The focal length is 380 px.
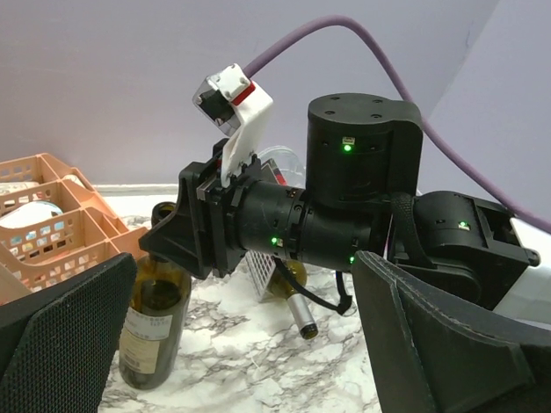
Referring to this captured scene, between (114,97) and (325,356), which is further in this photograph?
(114,97)

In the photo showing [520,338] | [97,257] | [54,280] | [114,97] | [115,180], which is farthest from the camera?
[115,180]

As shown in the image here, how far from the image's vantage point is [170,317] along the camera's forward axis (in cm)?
39.9

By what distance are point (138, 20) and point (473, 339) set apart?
668 millimetres

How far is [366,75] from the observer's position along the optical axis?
0.842 m

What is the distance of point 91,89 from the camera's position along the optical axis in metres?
0.642

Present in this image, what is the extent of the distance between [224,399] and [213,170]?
1.223ft

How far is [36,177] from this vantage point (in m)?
0.666

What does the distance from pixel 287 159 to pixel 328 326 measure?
0.300 m

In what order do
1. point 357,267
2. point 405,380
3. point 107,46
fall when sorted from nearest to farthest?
point 405,380 → point 357,267 → point 107,46

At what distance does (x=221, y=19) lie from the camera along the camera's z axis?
0.644 meters

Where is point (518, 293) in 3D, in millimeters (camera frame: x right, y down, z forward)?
(154, 55, 244)

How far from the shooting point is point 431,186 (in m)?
1.033

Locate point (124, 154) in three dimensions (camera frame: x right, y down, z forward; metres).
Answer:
(-0.303, -0.104, 0.750)

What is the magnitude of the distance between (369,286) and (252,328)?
0.519 metres

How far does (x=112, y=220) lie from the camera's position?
0.650m

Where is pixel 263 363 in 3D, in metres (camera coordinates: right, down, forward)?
(-0.019, 0.239, 0.574)

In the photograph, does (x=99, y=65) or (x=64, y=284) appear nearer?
(x=64, y=284)

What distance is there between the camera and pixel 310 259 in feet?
0.906

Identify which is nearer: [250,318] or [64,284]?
[64,284]

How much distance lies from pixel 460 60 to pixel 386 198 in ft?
2.747

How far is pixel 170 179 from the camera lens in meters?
0.836

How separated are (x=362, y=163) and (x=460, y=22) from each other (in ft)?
2.623
